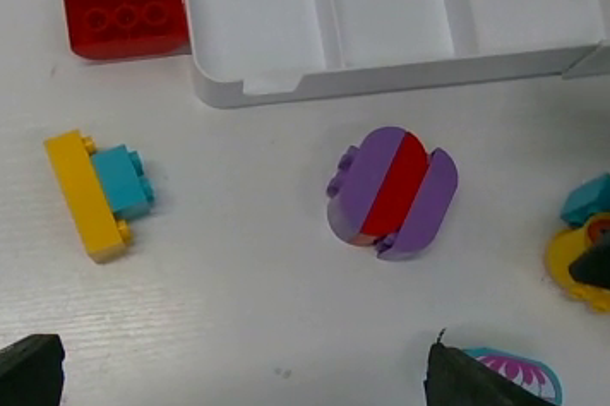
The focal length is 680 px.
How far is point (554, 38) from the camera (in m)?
0.413
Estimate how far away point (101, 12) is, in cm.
36.1
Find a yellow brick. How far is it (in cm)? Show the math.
Pixel: (105, 235)
Opposite edges: (63, 136), (115, 256)
Apparent size = sqrt((115 - 63)^2 + (256 - 136)^2) = 131 px
True size: about 6.6 cm
Depth = focal length * true size / apparent size = 680 * 6.6 / 131 = 34.3 cm
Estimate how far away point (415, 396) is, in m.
0.379
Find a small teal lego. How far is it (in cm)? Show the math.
Pixel: (124, 180)
Opposite edges: (111, 150), (138, 217)
Apparent size = sqrt((138 - 111)^2 + (217 - 150)^2) = 72 px
True size: about 3.7 cm
Depth = focal length * true size / apparent size = 680 * 3.7 / 72 = 34.9 cm
